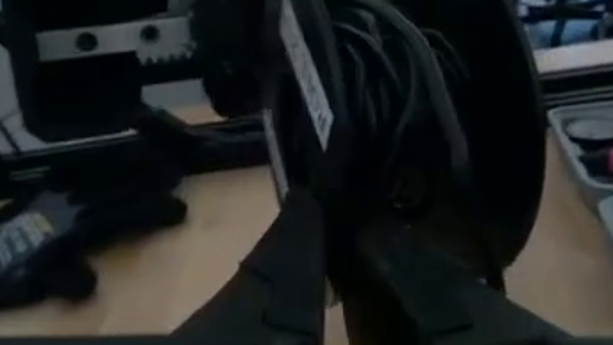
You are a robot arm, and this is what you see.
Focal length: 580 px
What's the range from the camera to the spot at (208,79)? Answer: 185mm.
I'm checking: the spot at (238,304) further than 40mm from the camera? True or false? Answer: True.
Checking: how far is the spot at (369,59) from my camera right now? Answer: 133mm.
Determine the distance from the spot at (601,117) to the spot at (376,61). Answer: 373mm.
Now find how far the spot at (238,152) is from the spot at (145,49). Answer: 342mm.
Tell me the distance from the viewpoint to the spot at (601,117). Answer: 443mm.
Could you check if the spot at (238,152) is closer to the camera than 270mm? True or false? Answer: False.
